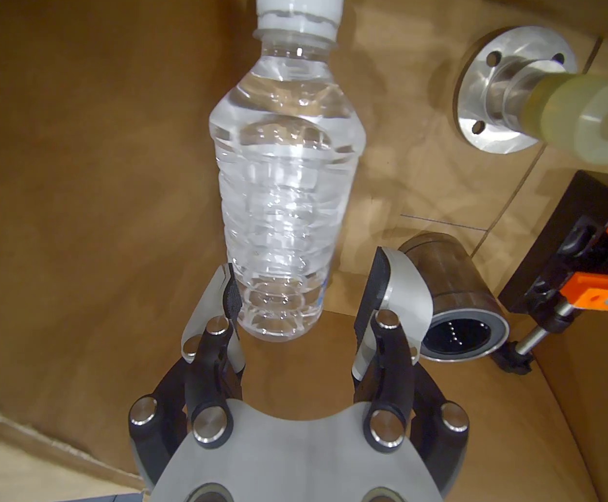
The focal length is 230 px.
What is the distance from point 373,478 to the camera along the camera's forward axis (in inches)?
2.25

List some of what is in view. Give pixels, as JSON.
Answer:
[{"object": "steel cylinder", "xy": [449, 280]}, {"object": "clear water bottle", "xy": [280, 198]}]

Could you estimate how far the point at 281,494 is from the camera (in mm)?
54

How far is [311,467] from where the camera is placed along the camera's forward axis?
5.7 centimetres

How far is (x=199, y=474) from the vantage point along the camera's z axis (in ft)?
0.179

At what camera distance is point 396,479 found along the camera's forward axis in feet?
0.190

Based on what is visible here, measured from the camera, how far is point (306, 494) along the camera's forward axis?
2.16 inches

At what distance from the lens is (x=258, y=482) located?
0.055 metres

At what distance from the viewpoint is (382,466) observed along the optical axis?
5.9cm

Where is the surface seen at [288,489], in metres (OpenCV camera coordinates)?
(-0.004, 0.058, 0.055)
